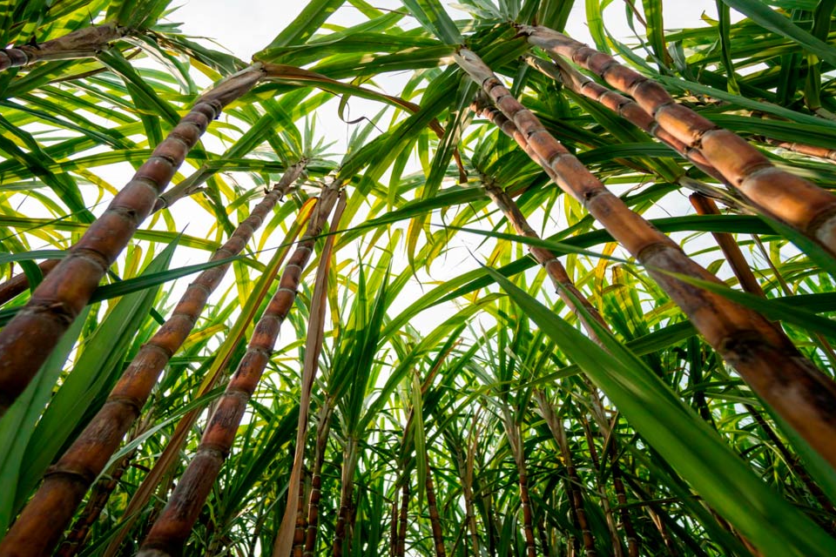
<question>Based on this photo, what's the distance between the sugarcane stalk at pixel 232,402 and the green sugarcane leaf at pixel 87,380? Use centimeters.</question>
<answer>33.4 centimeters</answer>
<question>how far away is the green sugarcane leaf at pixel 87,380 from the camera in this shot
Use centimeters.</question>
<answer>124.1 centimeters</answer>
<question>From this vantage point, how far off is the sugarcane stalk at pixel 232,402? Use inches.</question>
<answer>56.4 inches</answer>
